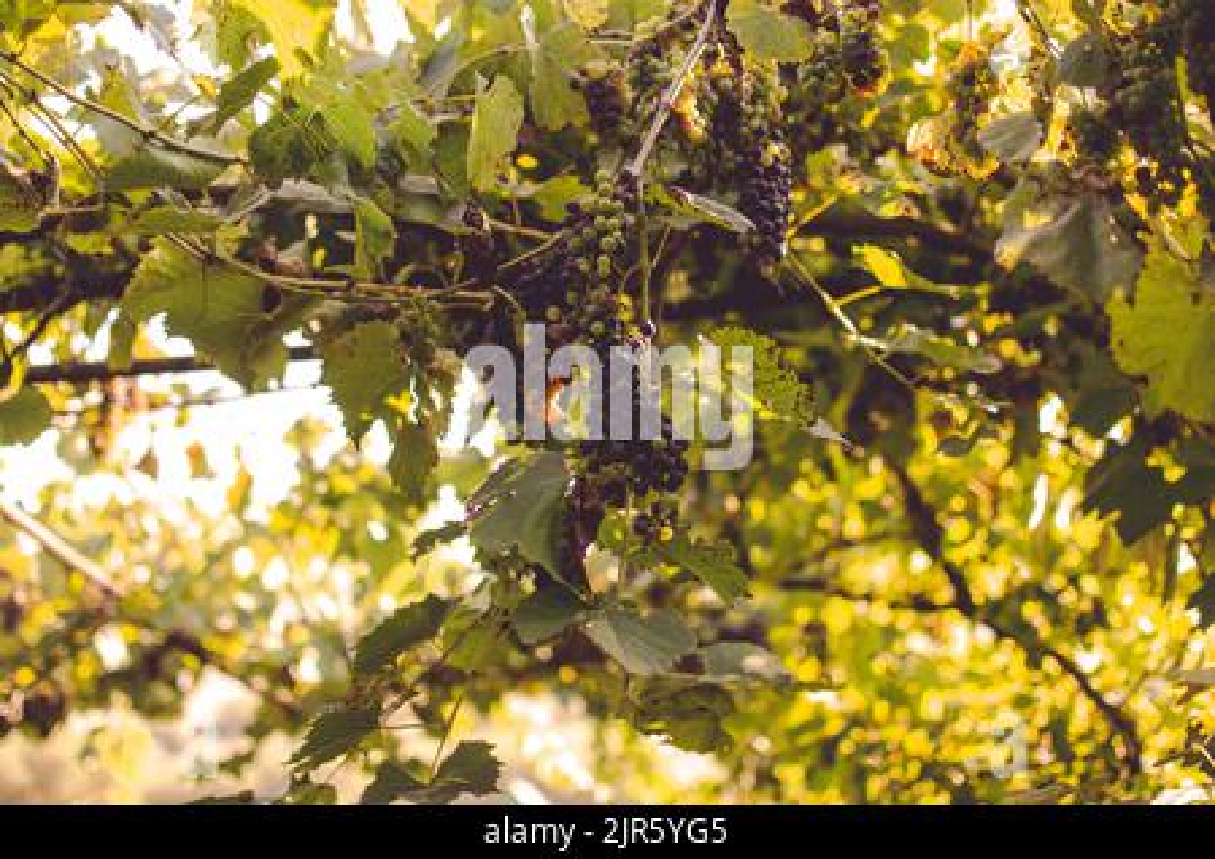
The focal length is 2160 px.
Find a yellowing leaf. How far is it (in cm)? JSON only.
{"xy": [492, 131], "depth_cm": 165.3}
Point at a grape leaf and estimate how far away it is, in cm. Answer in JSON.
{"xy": [211, 311], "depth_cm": 180.5}
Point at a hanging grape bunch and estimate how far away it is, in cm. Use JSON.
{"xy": [970, 101], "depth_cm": 178.6}
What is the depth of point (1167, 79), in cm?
154.0
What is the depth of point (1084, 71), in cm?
157.7
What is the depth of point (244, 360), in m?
1.873
